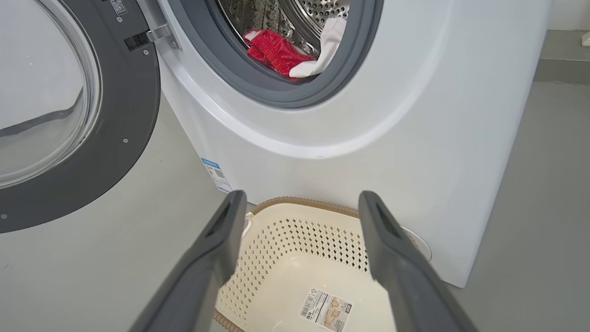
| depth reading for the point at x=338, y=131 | 411 mm |
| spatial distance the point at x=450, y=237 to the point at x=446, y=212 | 51 mm |
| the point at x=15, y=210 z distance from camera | 415 mm |
